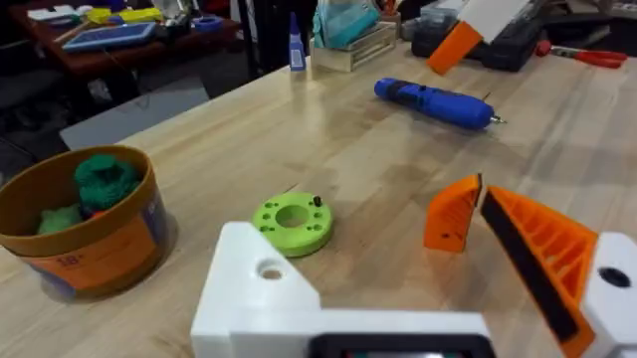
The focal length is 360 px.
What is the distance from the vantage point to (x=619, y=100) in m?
0.610

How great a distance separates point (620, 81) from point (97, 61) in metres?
1.489

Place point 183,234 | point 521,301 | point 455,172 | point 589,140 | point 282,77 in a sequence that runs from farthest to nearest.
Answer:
point 282,77
point 589,140
point 455,172
point 183,234
point 521,301

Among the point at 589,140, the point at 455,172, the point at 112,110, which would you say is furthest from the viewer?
the point at 112,110

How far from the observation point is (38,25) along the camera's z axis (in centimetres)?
179.0

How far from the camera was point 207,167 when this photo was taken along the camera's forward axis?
52.7 centimetres

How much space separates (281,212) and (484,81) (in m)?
0.519

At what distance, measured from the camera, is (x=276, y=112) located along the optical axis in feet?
2.131

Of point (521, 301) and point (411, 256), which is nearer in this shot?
point (521, 301)

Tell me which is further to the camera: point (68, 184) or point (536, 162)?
point (536, 162)

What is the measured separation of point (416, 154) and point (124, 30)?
1.408 meters

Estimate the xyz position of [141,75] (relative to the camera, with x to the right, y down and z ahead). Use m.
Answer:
(-0.794, -0.491, 1.655)

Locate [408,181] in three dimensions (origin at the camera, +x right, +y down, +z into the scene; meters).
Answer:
(0.121, -0.001, 0.471)

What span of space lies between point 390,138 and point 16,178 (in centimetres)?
46.0

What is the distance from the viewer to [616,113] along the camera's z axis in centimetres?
57.8

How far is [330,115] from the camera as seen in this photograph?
62.9 cm

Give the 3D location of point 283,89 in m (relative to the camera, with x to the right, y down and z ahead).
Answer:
(-0.066, -0.189, 0.732)

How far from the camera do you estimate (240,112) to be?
65.9 cm

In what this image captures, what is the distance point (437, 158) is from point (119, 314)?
42.2cm

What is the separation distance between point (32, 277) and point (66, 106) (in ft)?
9.440

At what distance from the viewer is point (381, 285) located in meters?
0.349

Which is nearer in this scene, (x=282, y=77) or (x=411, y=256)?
(x=411, y=256)

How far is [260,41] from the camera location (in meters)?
2.571
